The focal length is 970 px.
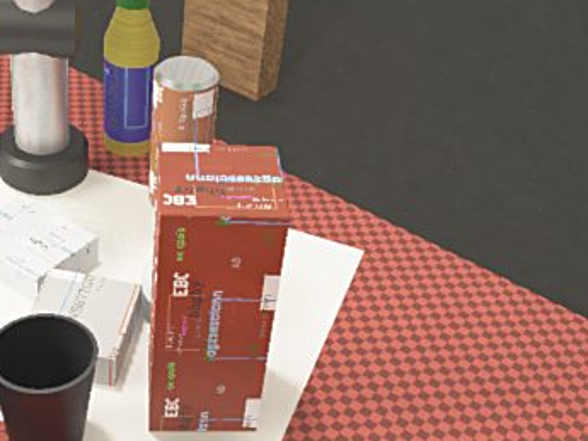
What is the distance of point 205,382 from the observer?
0.628 meters

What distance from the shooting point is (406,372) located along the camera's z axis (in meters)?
0.733

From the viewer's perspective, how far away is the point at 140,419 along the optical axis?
66.1 centimetres

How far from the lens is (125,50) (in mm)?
843

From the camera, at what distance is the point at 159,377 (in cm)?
62.0

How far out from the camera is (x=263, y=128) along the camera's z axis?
2.426m

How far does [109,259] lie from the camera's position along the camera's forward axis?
0.789m

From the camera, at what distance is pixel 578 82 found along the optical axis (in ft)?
9.268
